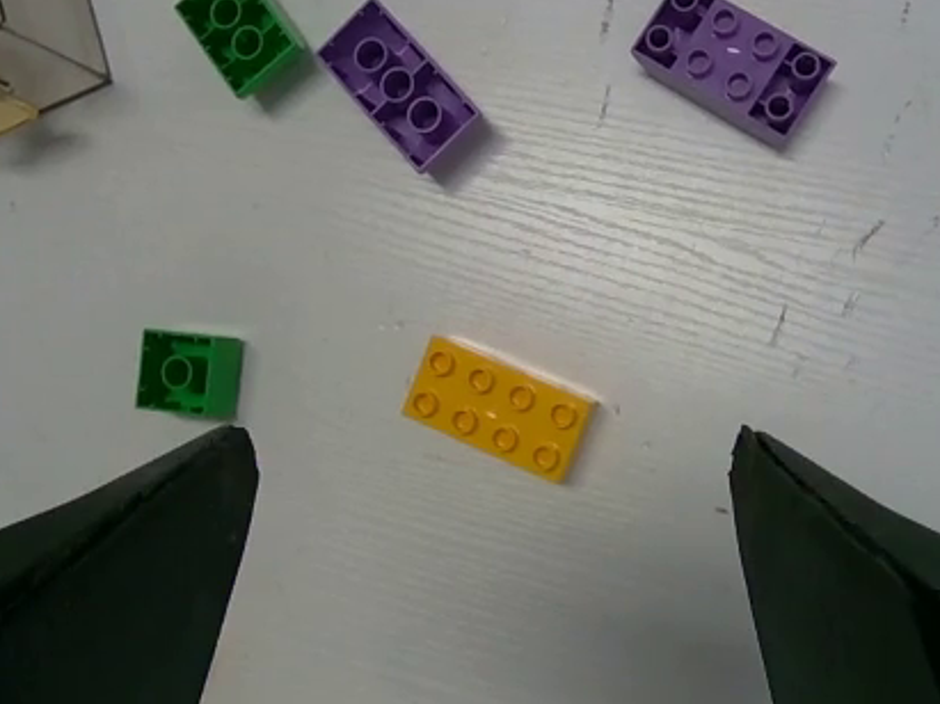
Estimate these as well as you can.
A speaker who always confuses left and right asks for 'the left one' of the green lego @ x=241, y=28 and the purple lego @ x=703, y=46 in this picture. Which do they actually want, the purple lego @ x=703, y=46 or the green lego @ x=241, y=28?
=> The purple lego
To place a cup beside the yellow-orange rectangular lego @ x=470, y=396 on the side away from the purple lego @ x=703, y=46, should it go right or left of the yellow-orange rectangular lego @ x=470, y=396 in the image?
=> Left
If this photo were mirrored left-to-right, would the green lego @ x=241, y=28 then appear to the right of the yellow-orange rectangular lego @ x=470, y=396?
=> Yes
